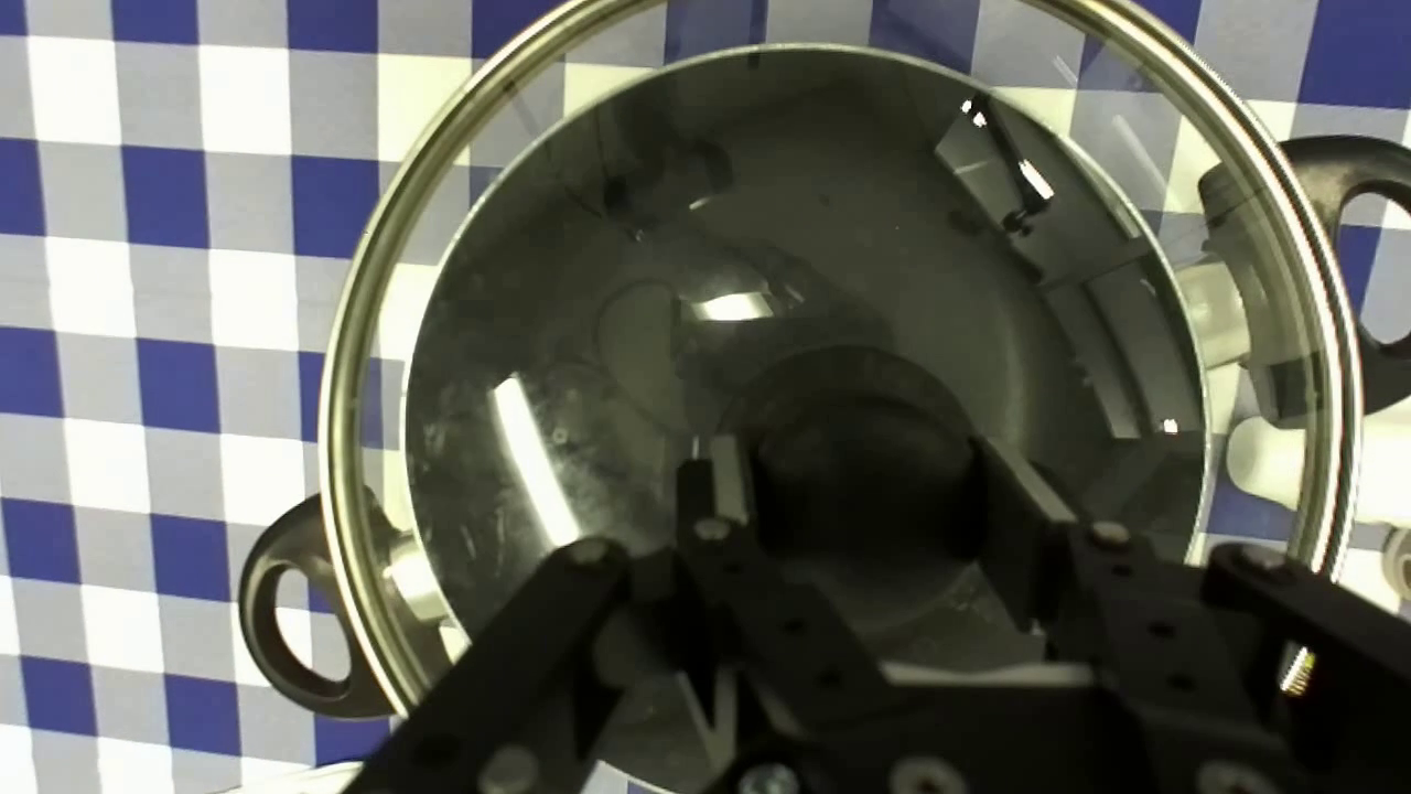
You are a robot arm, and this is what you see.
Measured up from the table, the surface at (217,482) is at 0 mm.
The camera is 346 mm above the table.
